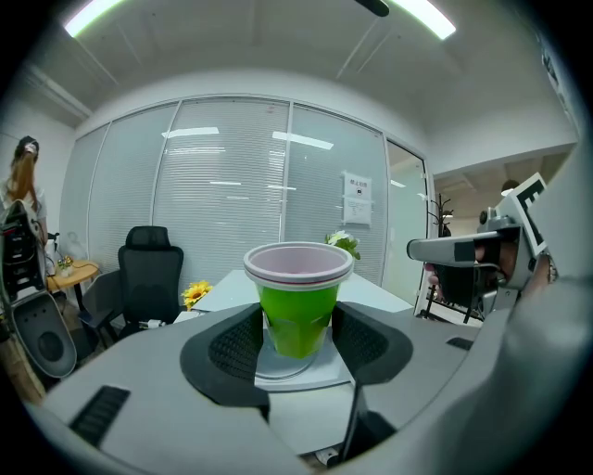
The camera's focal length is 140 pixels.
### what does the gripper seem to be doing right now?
picking up or placing a cup

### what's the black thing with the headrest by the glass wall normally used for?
sitting on

### Compute the depth difference, the point at [350, 150] minus the point at [283, 314].
1167 mm.

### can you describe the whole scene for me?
it's a fisheye view of an office-like room with a white table, glass panels with blinds behind it and bright ceiling lights. a gripper with dark fingers is around a cup in the middle, with yellow flowers and a black office chair further back. a person with long hair and a dark cap is standing at the left, and there's some white equipment on the right.

